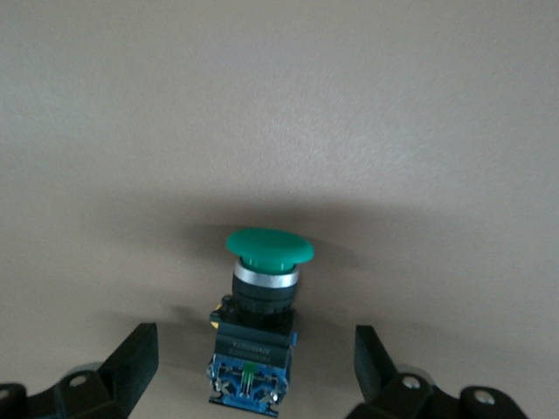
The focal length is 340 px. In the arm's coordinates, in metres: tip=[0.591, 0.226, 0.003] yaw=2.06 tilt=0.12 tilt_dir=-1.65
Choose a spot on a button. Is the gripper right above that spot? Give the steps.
Button: at (263, 305)
Spot straight below the gripper: (259, 333)
Offset right in the image ≈ 0.005 m
Offset up in the image ≈ 0.019 m
Image right, in the arm's axes = (cos(yaw), sin(yaw)) = (cos(2.06), sin(2.06)) = (-0.470, 0.883)
Image up, in the arm's axes = (-sin(yaw), cos(yaw)) = (-0.883, -0.470)
Move = offset right × image right + offset up × image up = 0.005 × (-0.470, 0.883) + 0.019 × (-0.883, -0.470) = (-0.019, -0.005) m
Target = tip + move = (0.591, 0.226) + (-0.019, -0.005) = (0.572, 0.221) m
Distance to move = √((-0.019)² + (-0.005)²) = 0.01965 m
Lined up (within 0.02 m)? 0.01965 < 0.02, so yes
